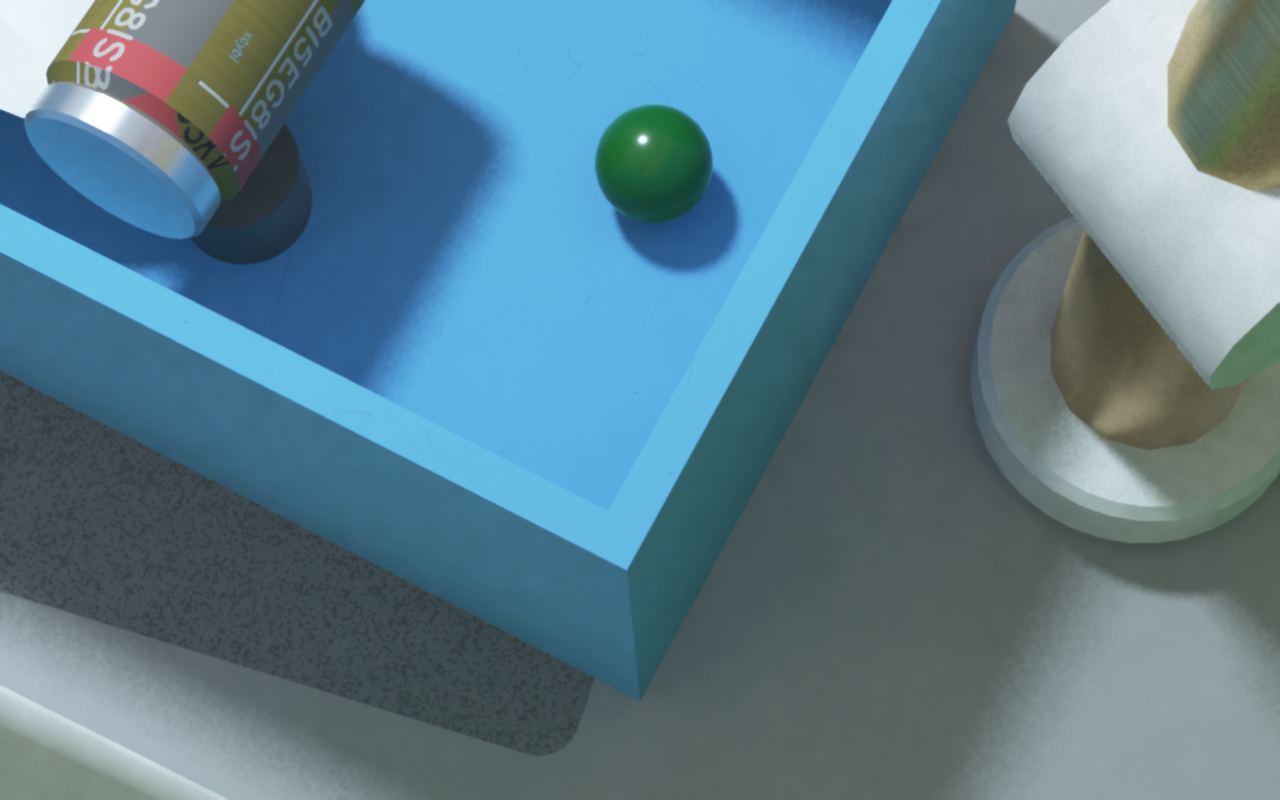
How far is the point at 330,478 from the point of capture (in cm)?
91.2

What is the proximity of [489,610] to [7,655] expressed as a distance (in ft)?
0.566

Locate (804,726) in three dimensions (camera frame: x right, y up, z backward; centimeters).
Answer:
(5.7, -11.3, -97.9)

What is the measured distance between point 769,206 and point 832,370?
0.067 m

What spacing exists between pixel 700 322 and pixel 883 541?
0.104m

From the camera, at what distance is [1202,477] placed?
3.178ft

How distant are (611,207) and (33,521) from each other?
0.779ft

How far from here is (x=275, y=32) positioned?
3.064 feet

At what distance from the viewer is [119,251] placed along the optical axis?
104.0cm

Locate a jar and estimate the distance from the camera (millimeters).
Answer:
(177,100), 914 millimeters

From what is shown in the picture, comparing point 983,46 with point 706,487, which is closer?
point 706,487

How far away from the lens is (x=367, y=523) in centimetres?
94.6

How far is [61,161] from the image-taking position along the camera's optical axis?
949mm

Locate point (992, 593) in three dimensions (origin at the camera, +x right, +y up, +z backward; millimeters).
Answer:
(124, -68, -993)

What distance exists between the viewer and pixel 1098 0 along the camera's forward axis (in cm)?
106.7

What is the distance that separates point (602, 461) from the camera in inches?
39.73

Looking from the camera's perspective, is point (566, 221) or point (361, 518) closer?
point (361, 518)
